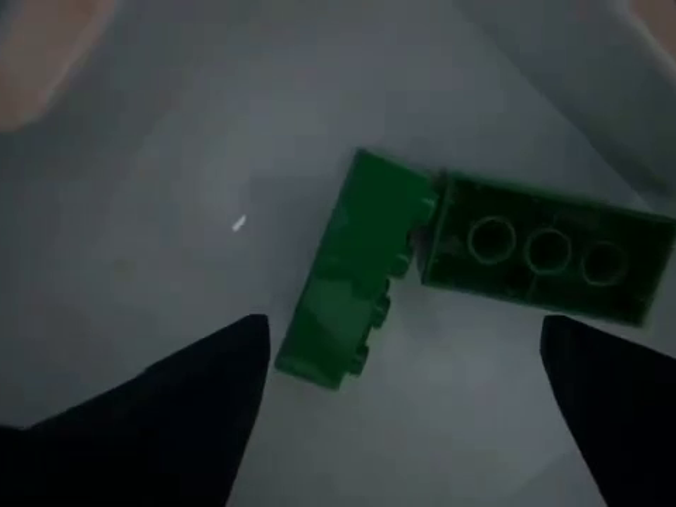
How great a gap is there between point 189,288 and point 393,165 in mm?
88

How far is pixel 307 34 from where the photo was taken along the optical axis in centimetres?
13.5

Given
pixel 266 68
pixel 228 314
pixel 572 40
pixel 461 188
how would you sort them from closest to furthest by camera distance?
1. pixel 572 40
2. pixel 461 188
3. pixel 266 68
4. pixel 228 314

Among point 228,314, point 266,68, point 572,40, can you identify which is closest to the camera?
point 572,40

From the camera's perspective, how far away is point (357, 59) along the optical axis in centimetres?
13.5

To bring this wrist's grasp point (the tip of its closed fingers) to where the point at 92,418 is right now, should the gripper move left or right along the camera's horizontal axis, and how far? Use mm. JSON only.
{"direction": "left", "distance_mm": 49}

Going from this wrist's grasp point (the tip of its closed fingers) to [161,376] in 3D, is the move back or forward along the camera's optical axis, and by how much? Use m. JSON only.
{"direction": "back", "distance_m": 0.034}

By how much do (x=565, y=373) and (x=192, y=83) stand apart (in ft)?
0.44

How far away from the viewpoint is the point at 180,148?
150mm

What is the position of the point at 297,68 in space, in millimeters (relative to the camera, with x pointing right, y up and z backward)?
(-12, 55, -138)

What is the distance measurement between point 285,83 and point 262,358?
0.08 m

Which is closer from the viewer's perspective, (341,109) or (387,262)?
(387,262)

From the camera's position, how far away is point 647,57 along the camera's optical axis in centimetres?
8.3

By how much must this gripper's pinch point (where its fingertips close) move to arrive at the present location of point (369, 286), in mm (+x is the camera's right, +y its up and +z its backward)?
(-9, 11, -9)

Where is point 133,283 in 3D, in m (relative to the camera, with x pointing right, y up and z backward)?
(-0.072, -0.011, -0.165)

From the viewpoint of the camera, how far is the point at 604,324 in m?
0.14

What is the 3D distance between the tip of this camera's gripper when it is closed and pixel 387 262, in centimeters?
1.9

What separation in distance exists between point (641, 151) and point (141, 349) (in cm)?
17.1

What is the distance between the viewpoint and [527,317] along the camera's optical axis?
0.15 m

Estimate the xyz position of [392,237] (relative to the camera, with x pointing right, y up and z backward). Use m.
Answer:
(0.014, 0.004, -0.113)

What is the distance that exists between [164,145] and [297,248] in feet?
0.18

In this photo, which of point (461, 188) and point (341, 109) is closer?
point (461, 188)

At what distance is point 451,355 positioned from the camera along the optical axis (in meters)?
0.16

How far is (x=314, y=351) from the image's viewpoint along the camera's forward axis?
0.12 m

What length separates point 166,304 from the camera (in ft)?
0.54

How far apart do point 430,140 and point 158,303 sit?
109mm

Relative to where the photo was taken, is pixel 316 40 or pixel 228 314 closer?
pixel 316 40
